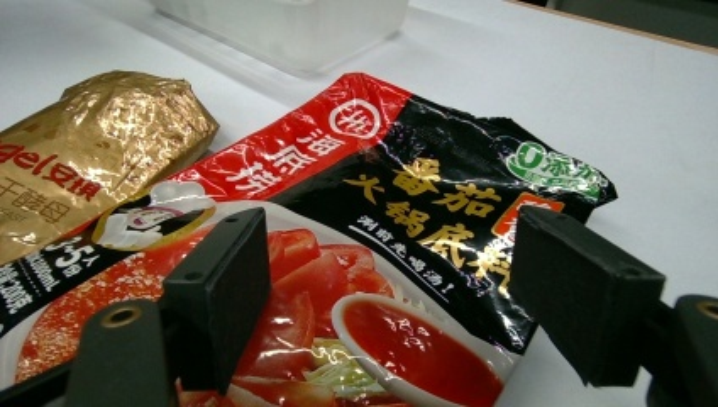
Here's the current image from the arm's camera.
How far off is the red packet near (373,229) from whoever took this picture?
about 129 millimetres
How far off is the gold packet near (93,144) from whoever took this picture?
about 163 millimetres
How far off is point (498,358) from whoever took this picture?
about 104 millimetres
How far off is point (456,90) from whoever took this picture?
about 262 millimetres
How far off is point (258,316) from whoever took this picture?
about 95 millimetres
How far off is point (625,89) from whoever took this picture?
about 270 millimetres
